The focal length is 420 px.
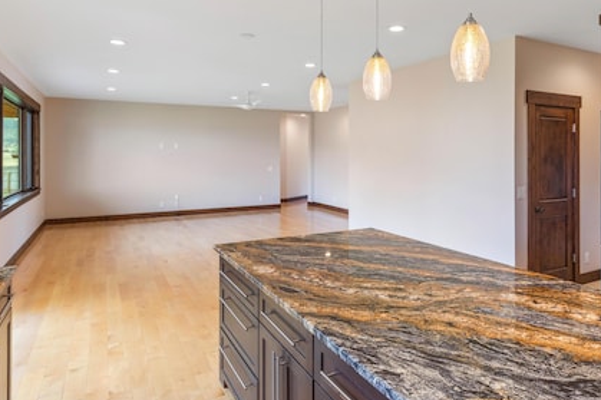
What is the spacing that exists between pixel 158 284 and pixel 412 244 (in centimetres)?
333

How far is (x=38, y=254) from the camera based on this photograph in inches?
253

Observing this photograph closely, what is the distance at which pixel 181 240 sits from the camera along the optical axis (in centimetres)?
732

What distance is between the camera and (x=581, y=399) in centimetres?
96

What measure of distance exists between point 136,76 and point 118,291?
3220mm

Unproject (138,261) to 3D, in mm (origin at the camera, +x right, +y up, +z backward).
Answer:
(-2181, -813, -5950)

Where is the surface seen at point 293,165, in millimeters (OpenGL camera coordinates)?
(-187, 1088, -12834)

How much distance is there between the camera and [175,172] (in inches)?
385

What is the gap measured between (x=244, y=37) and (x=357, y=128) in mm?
2769

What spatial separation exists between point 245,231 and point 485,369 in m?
7.10

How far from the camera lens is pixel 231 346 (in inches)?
98.1

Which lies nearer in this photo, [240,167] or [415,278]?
[415,278]

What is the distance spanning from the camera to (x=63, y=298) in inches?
178

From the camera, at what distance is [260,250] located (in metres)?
2.46

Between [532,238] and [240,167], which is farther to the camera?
[240,167]

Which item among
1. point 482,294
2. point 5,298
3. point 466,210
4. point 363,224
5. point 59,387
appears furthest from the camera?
point 363,224

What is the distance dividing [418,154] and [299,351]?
401cm

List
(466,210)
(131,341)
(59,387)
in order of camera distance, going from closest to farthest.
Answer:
(59,387)
(131,341)
(466,210)

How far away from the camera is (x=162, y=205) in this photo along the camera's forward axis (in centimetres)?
974

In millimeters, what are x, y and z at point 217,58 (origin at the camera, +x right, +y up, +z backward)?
(-986, 1713, -4973)

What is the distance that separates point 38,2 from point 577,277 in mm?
5771

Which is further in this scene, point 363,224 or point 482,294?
point 363,224

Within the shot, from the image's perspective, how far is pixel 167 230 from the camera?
8286mm
